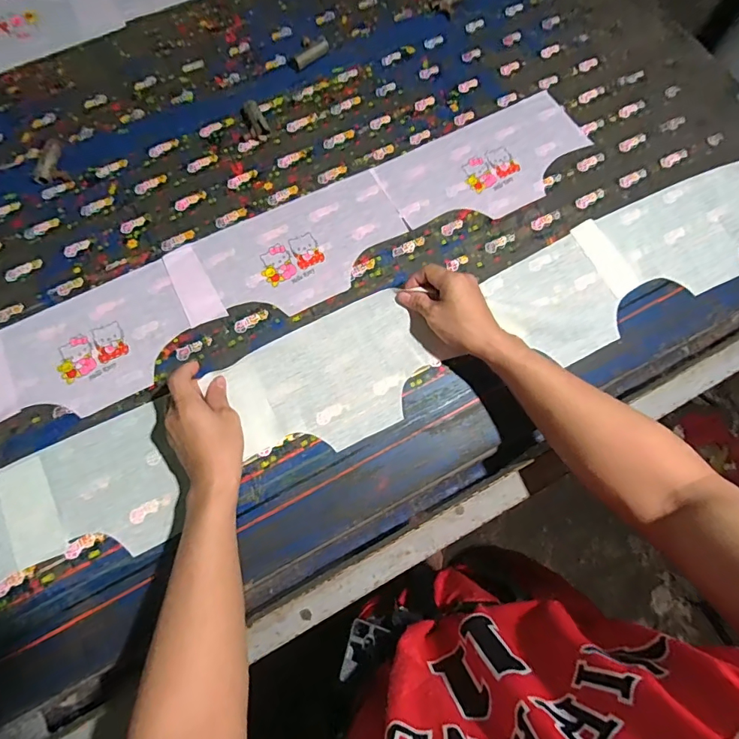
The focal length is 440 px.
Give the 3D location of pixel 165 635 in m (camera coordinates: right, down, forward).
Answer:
(-0.166, 0.217, 0.362)

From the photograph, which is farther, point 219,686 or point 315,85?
point 315,85

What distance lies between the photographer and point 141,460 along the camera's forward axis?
50.1cm

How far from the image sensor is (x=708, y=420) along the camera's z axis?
138.1cm

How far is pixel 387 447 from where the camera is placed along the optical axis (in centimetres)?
52.2

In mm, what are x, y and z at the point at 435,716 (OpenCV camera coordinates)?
(45, 238, 306)

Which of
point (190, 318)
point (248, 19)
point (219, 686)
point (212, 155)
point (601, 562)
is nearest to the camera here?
point (219, 686)

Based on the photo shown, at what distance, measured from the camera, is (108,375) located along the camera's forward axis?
531mm

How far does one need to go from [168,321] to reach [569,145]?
60.7 centimetres

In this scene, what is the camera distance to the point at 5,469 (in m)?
0.50

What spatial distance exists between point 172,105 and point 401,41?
36.8cm

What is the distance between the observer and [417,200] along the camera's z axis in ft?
2.01

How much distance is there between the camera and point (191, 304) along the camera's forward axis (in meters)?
0.56

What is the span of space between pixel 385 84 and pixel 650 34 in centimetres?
43.9

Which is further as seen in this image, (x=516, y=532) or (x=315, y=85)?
(x=516, y=532)

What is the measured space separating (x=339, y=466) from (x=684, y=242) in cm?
55.2

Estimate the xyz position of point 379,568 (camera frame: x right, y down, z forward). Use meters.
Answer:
(0.011, 0.219, 0.490)

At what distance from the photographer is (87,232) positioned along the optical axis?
598 mm

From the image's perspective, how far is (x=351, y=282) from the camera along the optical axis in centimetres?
57.7

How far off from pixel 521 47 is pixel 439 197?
317mm

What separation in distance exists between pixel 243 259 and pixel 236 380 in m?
0.17

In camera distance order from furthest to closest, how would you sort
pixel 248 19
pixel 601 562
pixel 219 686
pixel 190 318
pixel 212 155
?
pixel 601 562 > pixel 248 19 > pixel 212 155 > pixel 190 318 > pixel 219 686

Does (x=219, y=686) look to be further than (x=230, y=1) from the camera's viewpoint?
No
